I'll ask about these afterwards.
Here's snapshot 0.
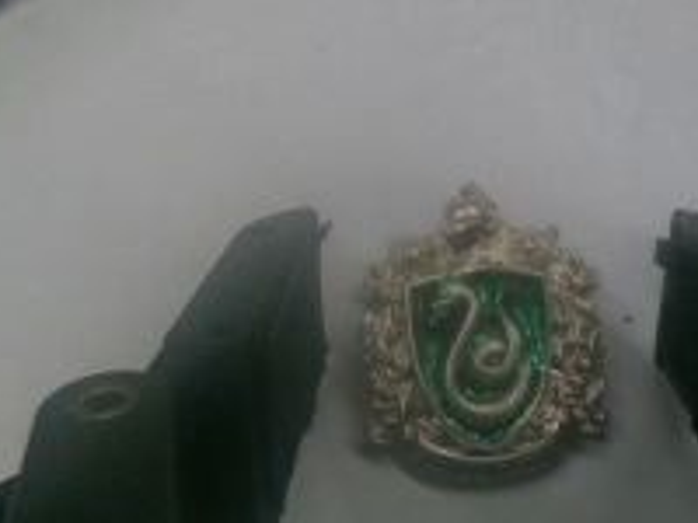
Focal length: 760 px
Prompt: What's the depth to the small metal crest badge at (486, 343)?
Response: Close to 9.2 centimeters.

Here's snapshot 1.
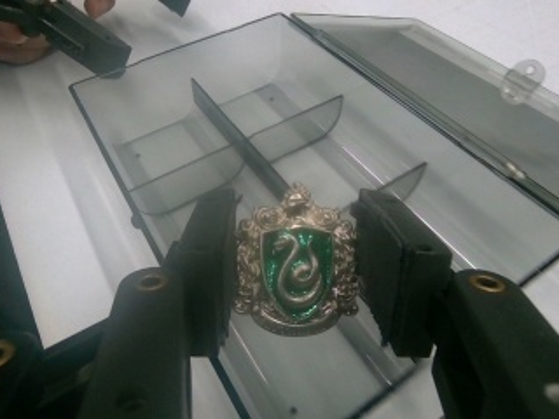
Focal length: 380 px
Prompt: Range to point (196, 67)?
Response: 20.8 centimeters.

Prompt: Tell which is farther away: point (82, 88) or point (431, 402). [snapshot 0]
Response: That's point (82, 88).

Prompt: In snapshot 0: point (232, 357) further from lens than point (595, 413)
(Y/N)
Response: N

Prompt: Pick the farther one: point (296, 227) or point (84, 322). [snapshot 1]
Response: It would be point (84, 322).

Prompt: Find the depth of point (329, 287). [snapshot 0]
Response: About 12.0 centimeters from the camera.

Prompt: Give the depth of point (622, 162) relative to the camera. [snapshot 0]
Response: Close to 12.6 centimeters.

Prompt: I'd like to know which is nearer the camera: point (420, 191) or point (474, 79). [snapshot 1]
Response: Closer: point (420, 191)

